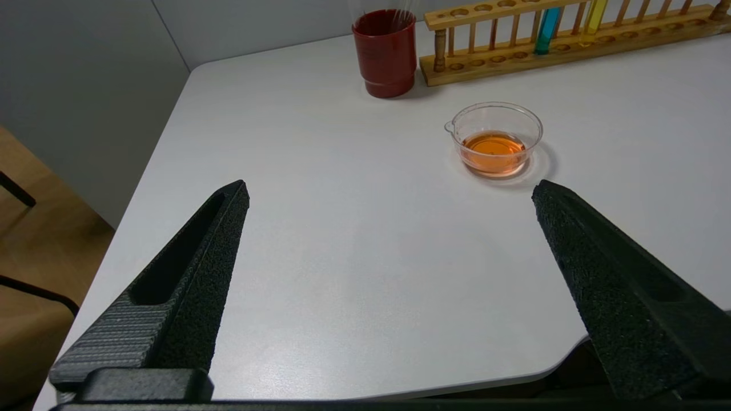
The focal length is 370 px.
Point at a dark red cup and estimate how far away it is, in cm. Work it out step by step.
Position in the image: (386, 43)
Endpoints: (357, 53), (415, 53)
Size in the image = 415 - 357 = 58 px
Actual size ≈ 7.4 cm
Distance from the camera = focal length × actual size / size in the image = 370 × 7.4 / 58 = 47.2 cm
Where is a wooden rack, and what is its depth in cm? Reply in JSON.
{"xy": [686, 23], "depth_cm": 48.4}
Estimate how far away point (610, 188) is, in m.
0.34
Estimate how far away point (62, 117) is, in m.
0.76
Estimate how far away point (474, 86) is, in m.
0.48
